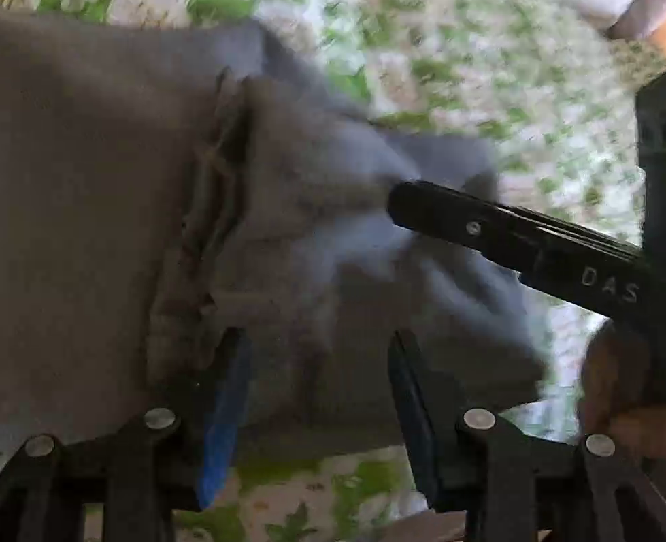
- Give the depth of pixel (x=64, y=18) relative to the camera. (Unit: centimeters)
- 12.3 centimeters.
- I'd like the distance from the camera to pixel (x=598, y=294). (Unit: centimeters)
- 11.2 centimeters.
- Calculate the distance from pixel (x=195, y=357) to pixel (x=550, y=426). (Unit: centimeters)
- 20.7 centimeters.
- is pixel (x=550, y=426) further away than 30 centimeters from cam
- No.
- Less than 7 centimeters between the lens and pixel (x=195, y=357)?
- No.
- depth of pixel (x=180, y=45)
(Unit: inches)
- 6.1 inches.
